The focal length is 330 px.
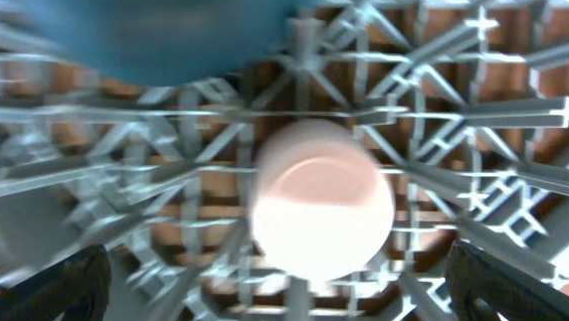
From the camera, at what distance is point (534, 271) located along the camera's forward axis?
15.1cm

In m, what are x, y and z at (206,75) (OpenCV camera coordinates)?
(-0.040, -0.043, 0.166)

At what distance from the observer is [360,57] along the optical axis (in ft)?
0.688

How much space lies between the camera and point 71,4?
0.434 ft

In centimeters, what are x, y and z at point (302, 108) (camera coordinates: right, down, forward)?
(1.2, -3.5, 21.7)

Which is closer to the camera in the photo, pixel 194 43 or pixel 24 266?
pixel 194 43

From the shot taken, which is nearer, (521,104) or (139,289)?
(521,104)

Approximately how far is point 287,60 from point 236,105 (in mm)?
45

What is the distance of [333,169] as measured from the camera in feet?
0.450

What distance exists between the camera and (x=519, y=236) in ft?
0.733

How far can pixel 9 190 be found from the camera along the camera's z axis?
0.527 feet

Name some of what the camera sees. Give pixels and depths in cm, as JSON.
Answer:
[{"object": "white cup", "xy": [323, 199], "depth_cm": 13.7}]

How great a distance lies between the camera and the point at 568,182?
0.587 feet

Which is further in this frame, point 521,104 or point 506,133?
point 506,133

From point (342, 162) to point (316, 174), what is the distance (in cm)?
1.2

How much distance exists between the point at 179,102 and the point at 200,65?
7.5cm

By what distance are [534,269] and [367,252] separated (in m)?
0.082

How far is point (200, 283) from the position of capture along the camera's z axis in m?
0.246
